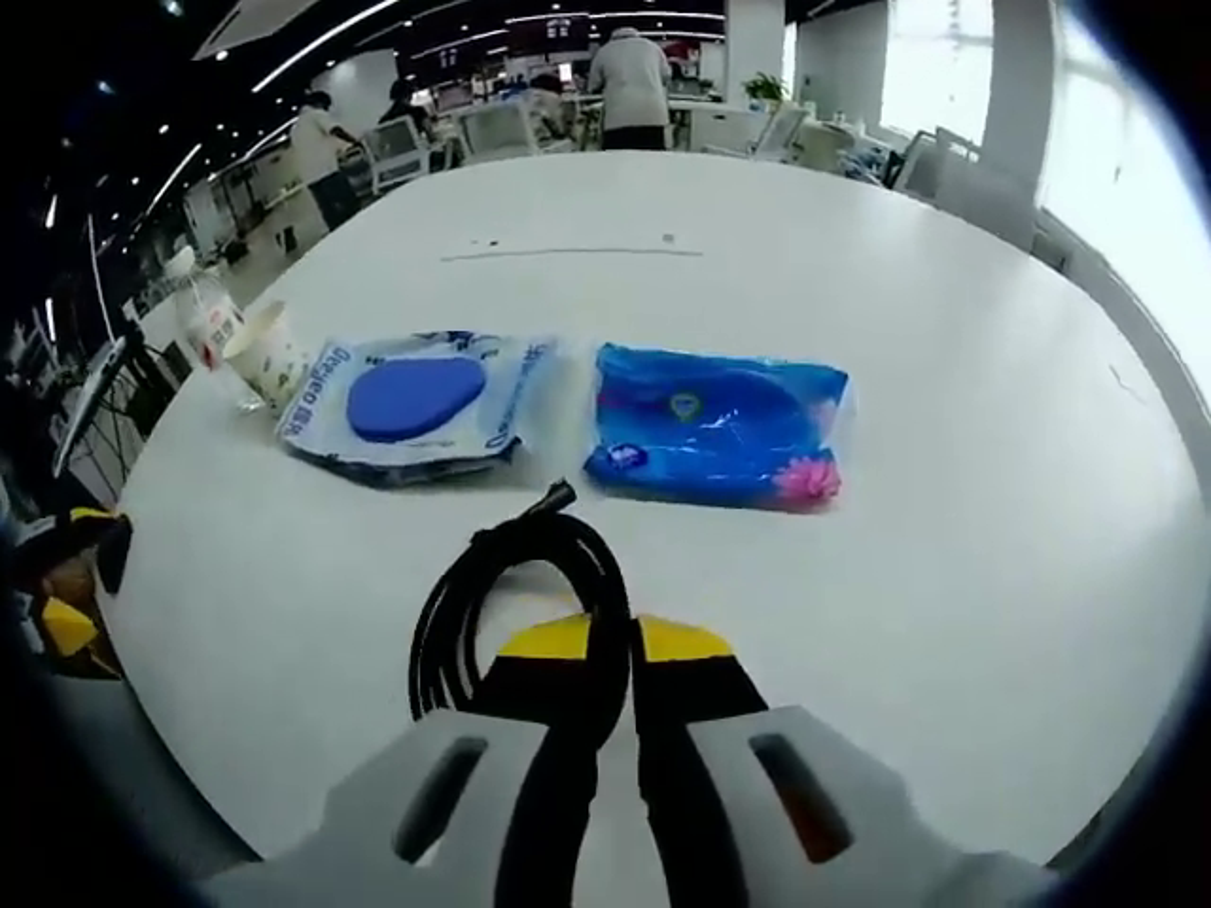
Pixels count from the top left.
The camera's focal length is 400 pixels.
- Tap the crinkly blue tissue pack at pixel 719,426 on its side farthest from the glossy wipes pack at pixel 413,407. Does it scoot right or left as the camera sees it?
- Left.
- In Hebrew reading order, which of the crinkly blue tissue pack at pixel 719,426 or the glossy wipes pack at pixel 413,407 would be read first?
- The crinkly blue tissue pack.
